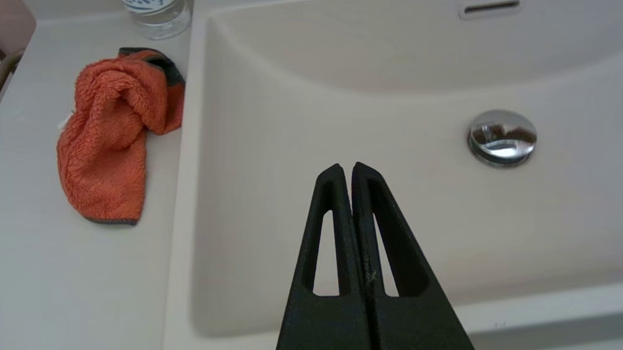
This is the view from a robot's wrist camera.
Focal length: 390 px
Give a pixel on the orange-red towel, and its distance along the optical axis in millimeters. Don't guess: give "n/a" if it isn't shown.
(109, 132), 319mm
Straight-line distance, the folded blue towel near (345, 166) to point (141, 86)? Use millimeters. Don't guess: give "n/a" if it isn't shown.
n/a
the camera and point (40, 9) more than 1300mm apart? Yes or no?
no
